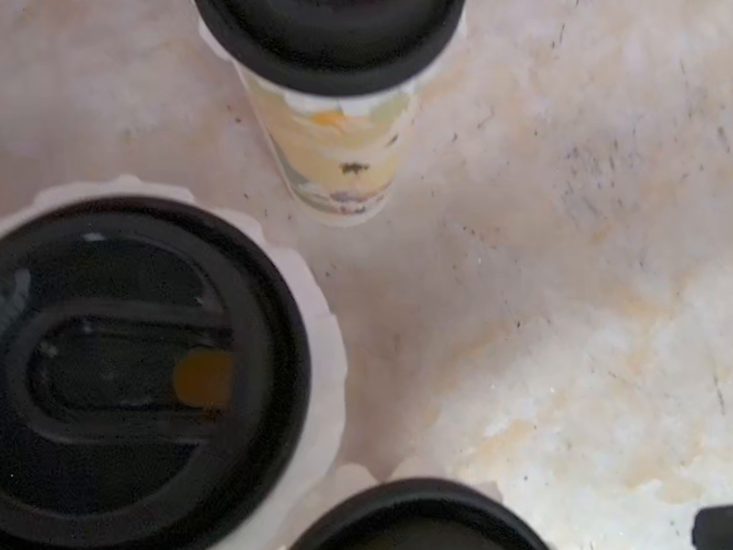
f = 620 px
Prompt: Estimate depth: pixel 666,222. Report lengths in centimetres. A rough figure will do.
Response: 37 cm

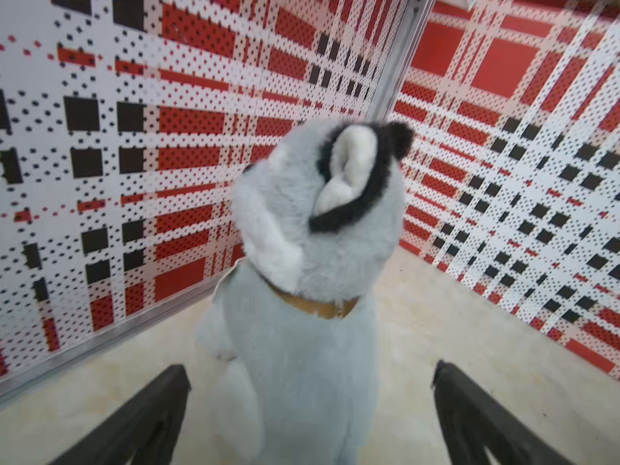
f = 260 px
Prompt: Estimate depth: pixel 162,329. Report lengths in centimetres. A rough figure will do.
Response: 25 cm

